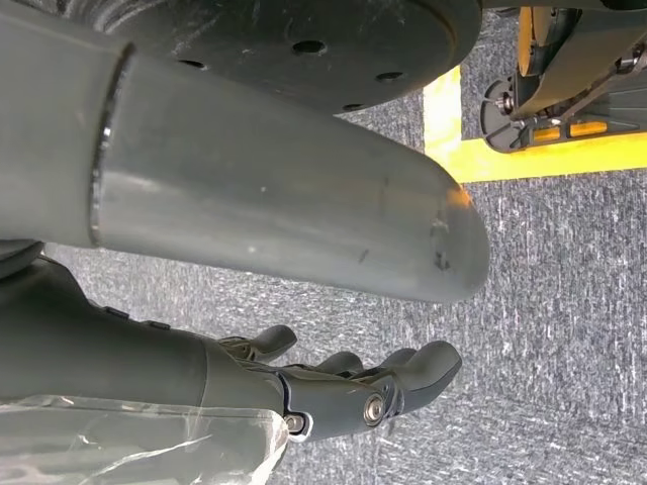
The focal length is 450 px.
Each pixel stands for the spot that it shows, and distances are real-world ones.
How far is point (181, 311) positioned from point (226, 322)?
142mm

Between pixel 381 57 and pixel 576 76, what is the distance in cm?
24.9

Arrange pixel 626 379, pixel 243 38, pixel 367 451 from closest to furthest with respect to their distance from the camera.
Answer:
pixel 243 38 < pixel 626 379 < pixel 367 451

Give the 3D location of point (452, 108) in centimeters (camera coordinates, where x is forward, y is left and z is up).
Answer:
(54.2, -15.7, 16.3)

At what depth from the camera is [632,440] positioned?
43.9 cm

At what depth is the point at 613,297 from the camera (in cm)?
44.4

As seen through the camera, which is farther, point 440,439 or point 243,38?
point 440,439

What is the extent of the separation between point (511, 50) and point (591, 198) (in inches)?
7.42

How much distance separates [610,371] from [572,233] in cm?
14.5

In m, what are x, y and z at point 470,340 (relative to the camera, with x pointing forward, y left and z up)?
(0.544, -0.179, -0.119)

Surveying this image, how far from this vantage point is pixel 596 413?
0.460 meters

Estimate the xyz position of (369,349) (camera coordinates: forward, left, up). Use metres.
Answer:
(0.609, -0.062, -0.144)

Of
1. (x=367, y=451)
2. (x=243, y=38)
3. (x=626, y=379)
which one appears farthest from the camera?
(x=367, y=451)

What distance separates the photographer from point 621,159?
0.433m

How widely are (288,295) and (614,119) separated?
1.553 ft

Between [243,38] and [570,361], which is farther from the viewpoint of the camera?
[570,361]

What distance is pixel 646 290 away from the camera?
424 mm

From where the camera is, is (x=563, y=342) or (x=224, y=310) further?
(x=224, y=310)

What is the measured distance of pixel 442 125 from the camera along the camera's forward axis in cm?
55.1

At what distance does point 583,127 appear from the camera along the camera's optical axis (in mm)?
441

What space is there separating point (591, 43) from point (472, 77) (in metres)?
0.299

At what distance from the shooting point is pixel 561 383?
0.481 metres

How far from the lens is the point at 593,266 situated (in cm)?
45.4
